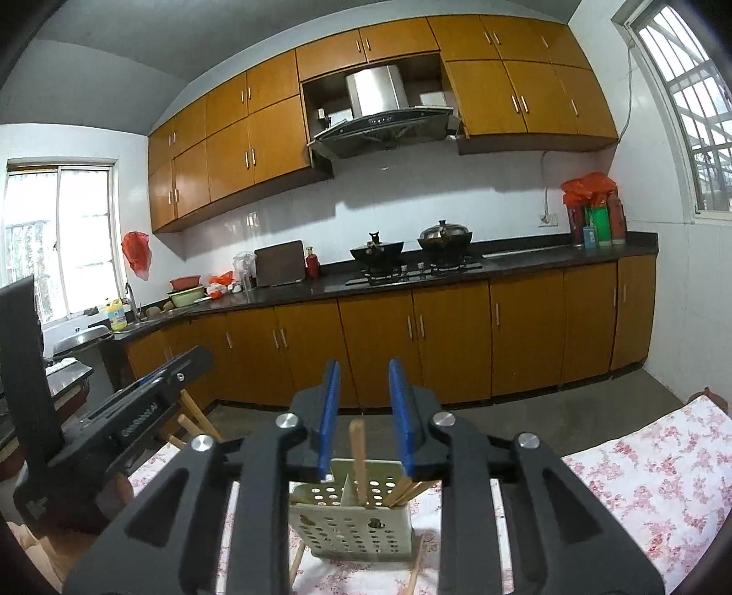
Operator: Estimate the distance from the camera to point (389,329). Measure in feet. Number only.
Robot: 4.5
Operator: Quick one: depth of point (425,107)? Measure in feet. Number only.
Robot: 3.9
Operator: Work out how far point (337,92) is from the camera's viewpoint. Measure in feet. Number only.
Robot: 5.1
